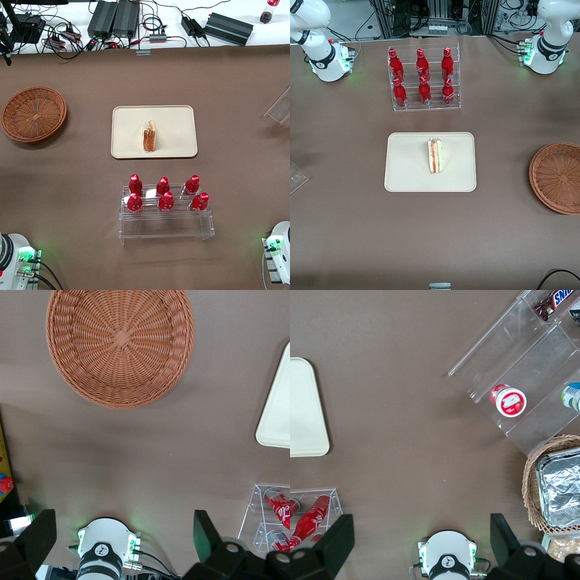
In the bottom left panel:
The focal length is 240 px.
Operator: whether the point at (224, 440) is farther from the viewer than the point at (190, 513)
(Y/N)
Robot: N
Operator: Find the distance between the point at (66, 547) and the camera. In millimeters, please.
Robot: roughly 803 mm
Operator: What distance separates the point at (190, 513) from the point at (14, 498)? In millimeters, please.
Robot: roughly 534 mm
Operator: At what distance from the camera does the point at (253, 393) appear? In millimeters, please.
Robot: roughly 560 mm
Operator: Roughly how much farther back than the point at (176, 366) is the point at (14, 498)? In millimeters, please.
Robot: roughly 191 mm
